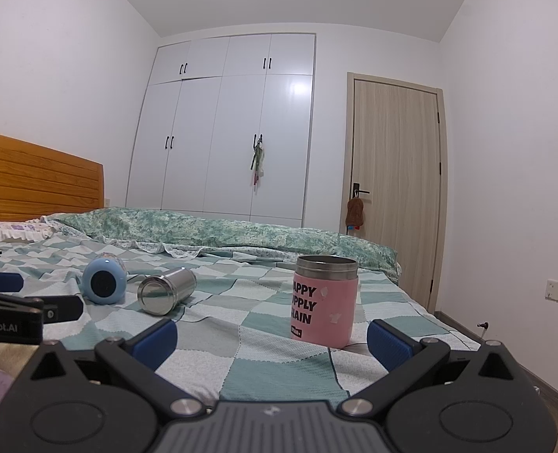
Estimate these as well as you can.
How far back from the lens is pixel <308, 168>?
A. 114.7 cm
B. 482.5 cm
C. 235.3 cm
C
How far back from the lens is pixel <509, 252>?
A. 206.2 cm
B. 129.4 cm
B
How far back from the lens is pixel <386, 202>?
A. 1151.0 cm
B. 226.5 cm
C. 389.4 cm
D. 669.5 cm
B
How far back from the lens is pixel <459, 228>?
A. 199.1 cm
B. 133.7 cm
A
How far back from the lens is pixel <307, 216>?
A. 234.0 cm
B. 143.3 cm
A
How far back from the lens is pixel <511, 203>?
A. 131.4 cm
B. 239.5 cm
A
